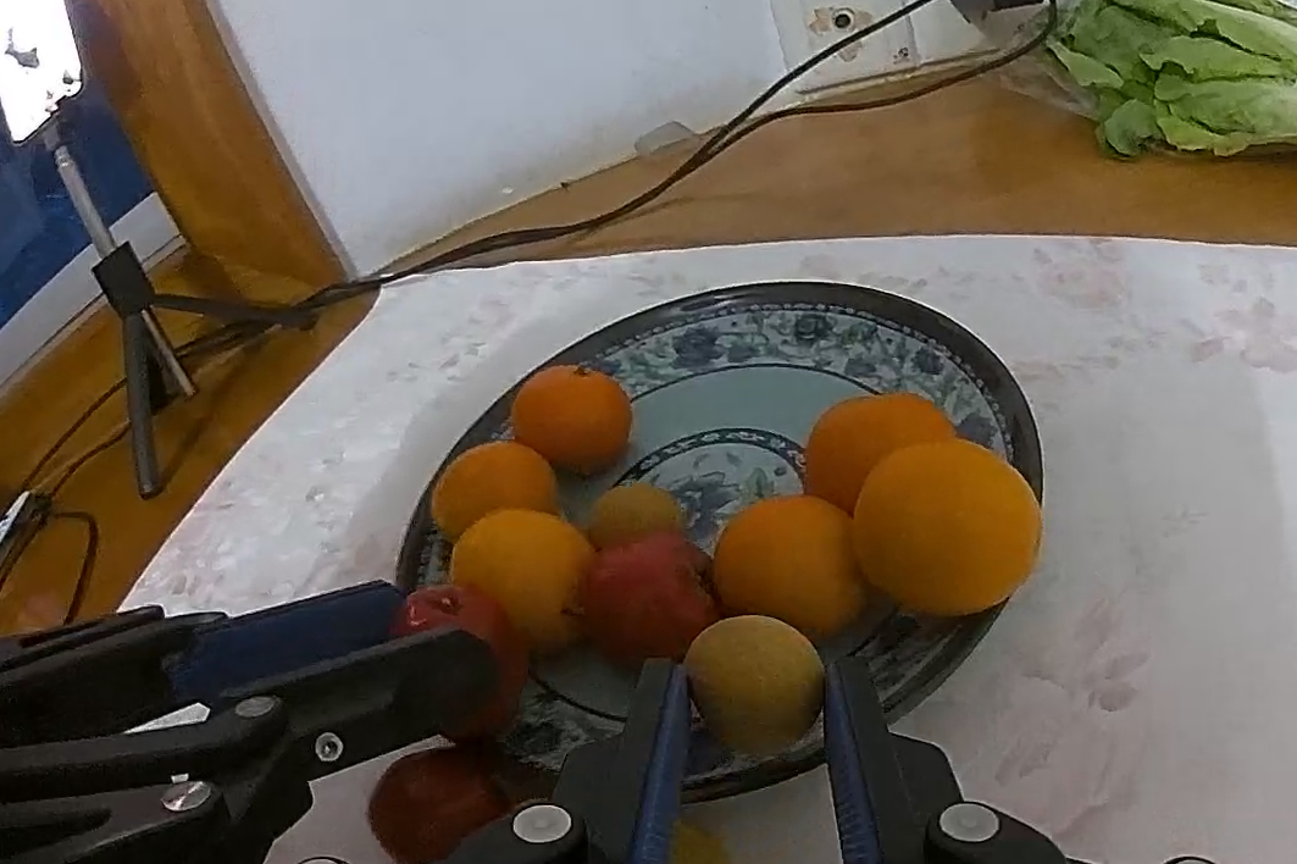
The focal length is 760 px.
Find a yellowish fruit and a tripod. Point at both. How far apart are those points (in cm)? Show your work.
Yellowish fruit: at (755, 681), depth ≈ 11.9 cm
Tripod: at (136, 295), depth ≈ 34.6 cm
Difference in the image plane ≈ 42.5 cm
Depth difference = 34.6 − 11.9 = 22.7 cm
Distance = √(difference in the image plane² + depth difference²) = √(42.5² + 22.7²) = 48.2 cm
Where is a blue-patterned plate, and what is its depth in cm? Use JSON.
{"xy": [858, 333], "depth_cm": 23.2}
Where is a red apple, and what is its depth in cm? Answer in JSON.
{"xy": [643, 594], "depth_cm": 15.9}
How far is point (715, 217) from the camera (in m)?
0.362
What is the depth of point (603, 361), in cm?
25.4
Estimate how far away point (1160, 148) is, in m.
0.311
